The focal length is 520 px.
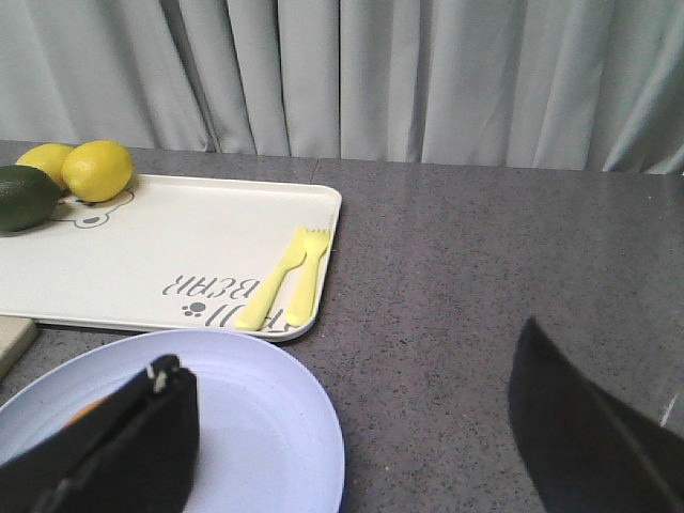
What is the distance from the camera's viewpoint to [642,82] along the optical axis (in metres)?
0.641

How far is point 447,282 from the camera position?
1.622 feet

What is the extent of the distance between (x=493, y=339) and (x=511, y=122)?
14.07 inches

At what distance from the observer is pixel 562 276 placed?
1.654 ft

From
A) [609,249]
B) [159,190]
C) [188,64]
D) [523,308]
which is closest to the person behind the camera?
[523,308]

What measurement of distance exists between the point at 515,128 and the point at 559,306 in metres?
0.301

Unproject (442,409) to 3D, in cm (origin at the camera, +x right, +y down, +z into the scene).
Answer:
(7.3, 11.6, 37.1)

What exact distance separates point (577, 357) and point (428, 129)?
1.223ft

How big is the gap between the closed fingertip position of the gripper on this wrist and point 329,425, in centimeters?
22.5

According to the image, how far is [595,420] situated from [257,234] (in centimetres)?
49.2

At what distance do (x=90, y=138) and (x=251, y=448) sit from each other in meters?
0.591

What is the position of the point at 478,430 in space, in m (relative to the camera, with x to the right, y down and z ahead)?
(0.094, 0.126, 0.358)

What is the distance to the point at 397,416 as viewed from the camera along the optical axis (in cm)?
36.7

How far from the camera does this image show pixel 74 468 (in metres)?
0.072

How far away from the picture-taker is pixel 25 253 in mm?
521

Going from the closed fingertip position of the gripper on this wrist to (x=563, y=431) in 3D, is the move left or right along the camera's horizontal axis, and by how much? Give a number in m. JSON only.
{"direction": "right", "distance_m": 0.035}

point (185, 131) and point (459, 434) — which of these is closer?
point (459, 434)

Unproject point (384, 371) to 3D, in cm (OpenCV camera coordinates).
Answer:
(3.5, 9.7, 40.1)

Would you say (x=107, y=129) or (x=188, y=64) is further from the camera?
(x=107, y=129)

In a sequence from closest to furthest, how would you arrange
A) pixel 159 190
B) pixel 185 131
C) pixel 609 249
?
pixel 609 249
pixel 159 190
pixel 185 131

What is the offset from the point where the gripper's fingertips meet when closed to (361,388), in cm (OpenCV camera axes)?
(1.4, 7.4, 27.2)

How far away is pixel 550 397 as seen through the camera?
0.308 ft

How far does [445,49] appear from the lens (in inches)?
24.66

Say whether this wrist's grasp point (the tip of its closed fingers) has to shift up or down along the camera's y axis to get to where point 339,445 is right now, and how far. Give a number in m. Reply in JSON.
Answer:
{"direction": "down", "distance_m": 0.086}

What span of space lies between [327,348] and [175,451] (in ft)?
1.055

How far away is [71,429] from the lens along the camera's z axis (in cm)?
8.3

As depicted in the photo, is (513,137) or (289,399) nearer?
(289,399)
